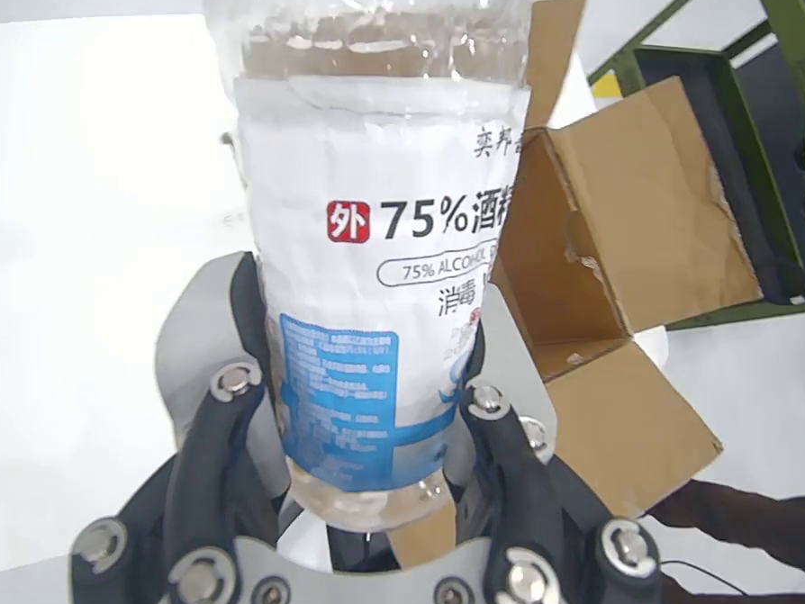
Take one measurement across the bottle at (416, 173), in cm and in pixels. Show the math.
True size: about 5.2 cm
Edge pixels: (241, 173), (514, 173)
Size in the image = 514 - 241 = 273 px
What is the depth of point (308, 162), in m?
0.07
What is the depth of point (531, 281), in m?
0.47
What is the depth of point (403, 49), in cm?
6.6
